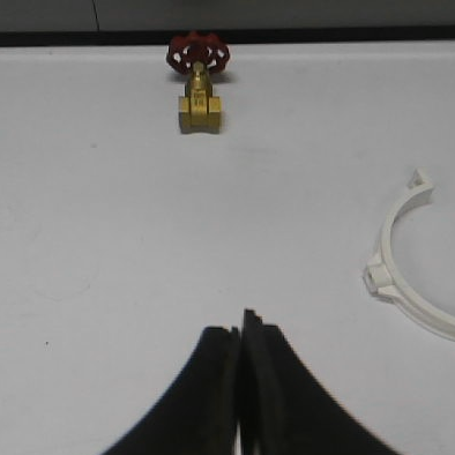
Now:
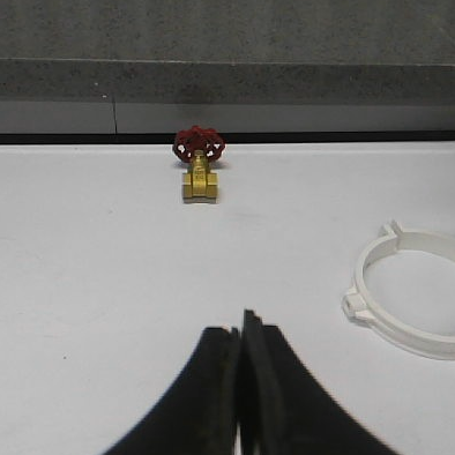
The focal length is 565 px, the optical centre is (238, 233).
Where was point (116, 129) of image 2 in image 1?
[98, 26]
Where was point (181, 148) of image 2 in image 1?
[177, 57]
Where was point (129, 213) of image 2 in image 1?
[117, 146]
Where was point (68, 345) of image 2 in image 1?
[51, 327]
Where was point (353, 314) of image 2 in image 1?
[376, 290]
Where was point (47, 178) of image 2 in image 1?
[18, 96]
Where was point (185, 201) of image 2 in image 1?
[183, 131]
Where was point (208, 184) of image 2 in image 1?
[209, 111]
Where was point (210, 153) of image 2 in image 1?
[213, 62]
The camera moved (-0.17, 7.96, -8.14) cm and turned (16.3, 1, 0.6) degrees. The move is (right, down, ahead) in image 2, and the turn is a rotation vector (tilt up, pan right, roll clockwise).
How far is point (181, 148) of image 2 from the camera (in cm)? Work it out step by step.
Same point in image 1: (177, 57)
Lens distortion: small
With the camera's turn undone = (177, 57) rotated by (-16.3, -1, -0.6) degrees = (169, 224)
Disparity in y = 224 - 148 = 76 px
Pixels from centre = 224 - 233 = -9 px
Depth = (focal length × move down - pixels from centre × move ahead) / disparity = (565 × 7.96 - (-9) × (-8.14)) / 76 = (4497.4 - 73.26) / 76 = 4424.14 / 76 = 58.2 cm
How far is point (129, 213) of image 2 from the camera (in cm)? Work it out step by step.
Same point in image 1: (117, 146)
Lens distortion: small
With the camera's turn undone = (117, 146) rotated by (-16.3, -1, -0.6) degrees = (107, 309)
Disparity in y = 309 - 213 = 96 px
Pixels from centre = 309 - 233 = 76 px
Depth = (focal length × move down - pixels from centre × move ahead) / disparity = (565 × 7.96 - 76 × (-8.14)) / 96 = (4497.4 - (-618.64)) / 96 = 5116.04 / 96 = 53.3 cm
